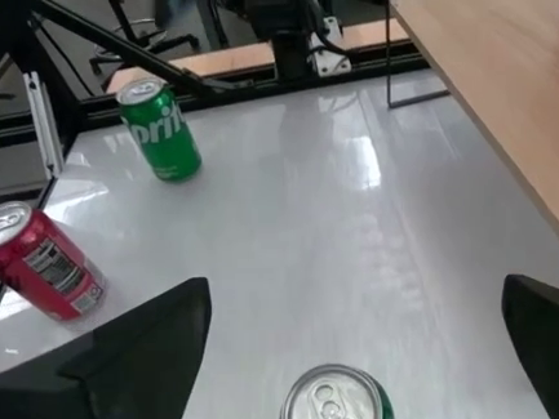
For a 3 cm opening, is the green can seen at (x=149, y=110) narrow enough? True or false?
False.
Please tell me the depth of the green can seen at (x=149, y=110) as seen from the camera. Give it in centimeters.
47.7 cm.
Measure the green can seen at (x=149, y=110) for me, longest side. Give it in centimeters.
12.7 cm.
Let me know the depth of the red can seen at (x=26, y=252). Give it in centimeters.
36.1 cm.
